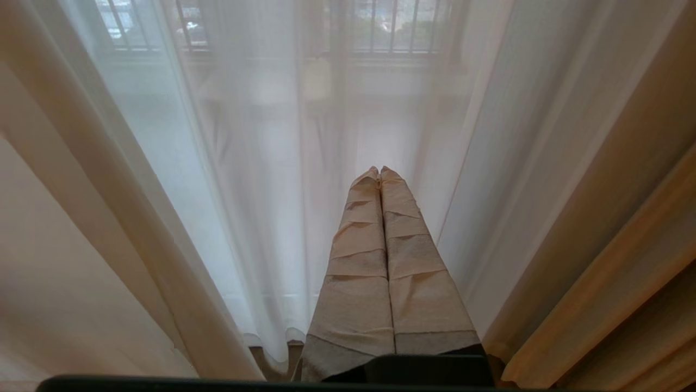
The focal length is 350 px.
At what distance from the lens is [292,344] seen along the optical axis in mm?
1141

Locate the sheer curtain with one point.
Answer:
(261, 190)

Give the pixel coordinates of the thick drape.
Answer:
(625, 244)
